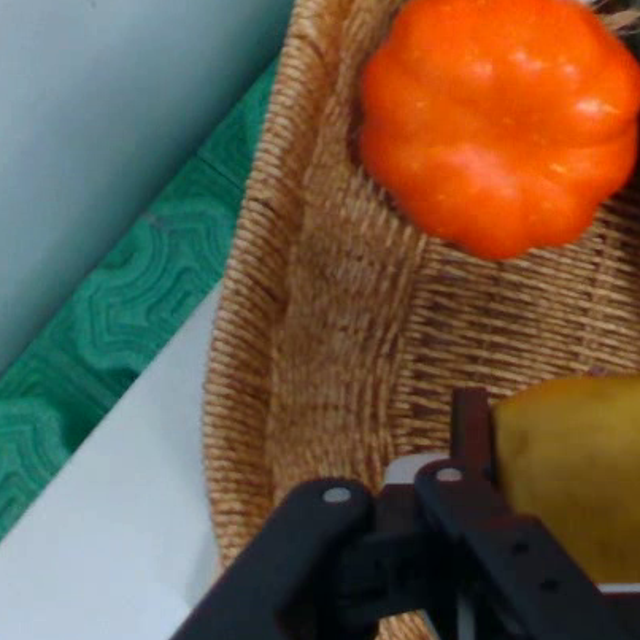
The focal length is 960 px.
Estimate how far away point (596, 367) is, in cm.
31.9
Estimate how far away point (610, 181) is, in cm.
28.9
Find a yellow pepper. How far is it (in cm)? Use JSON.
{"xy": [613, 472], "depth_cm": 16.5}
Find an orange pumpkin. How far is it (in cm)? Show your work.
Position in the image: (502, 107)
Opposite edges: (384, 39), (617, 192)
Apparent size = sqrt((617 - 384)^2 + (192 - 39)^2) = 279 px
Physical size: about 8.3 cm
Distance = focal length * physical size / apparent size = 960 * 8.3 / 279 = 28.6 cm
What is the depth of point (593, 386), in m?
0.180
